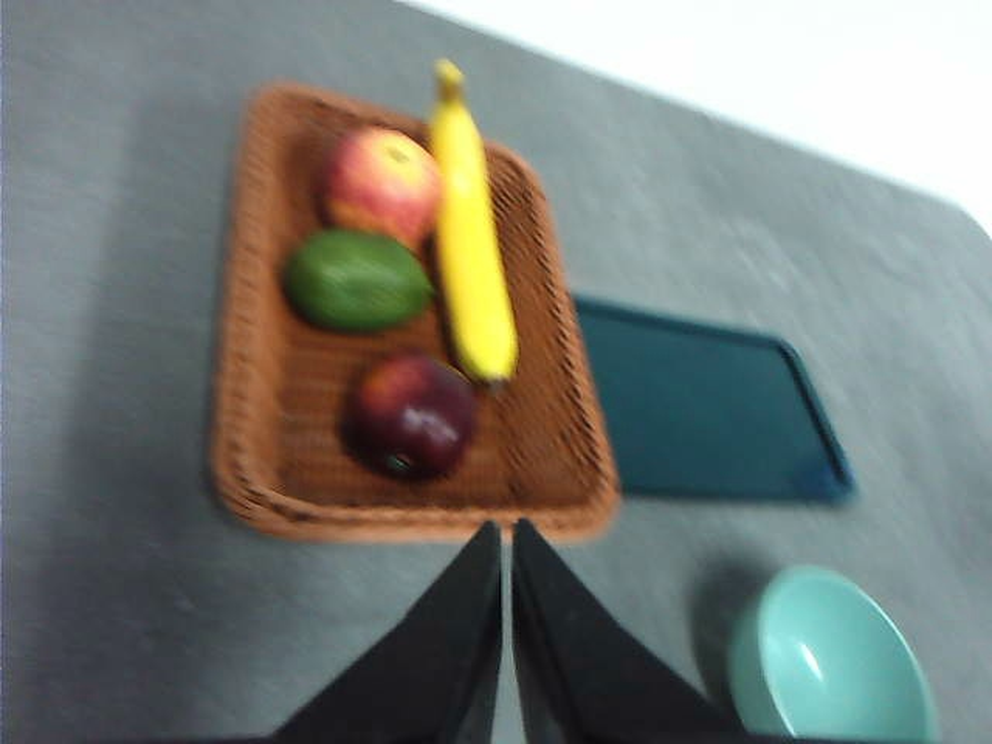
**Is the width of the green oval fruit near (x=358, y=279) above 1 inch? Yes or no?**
Yes.

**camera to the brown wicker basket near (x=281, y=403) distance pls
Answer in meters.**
0.360 meters.

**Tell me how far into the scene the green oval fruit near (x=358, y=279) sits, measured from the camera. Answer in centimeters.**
36.9 centimeters.

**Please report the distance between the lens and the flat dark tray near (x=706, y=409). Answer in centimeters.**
52.7 centimeters.

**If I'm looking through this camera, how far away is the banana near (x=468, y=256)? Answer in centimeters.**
42.4 centimeters.

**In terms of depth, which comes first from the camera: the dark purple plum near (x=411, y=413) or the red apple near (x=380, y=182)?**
The dark purple plum.

